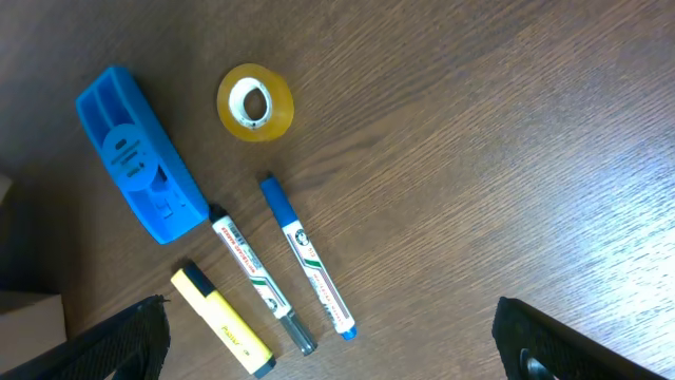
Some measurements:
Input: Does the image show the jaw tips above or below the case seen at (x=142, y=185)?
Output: below
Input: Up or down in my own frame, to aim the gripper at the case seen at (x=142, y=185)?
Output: down
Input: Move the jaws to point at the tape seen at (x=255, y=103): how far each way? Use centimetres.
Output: 6.3 left and 2.1 up
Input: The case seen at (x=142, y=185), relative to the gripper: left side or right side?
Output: left
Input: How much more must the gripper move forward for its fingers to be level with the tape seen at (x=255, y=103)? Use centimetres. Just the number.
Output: 19.8
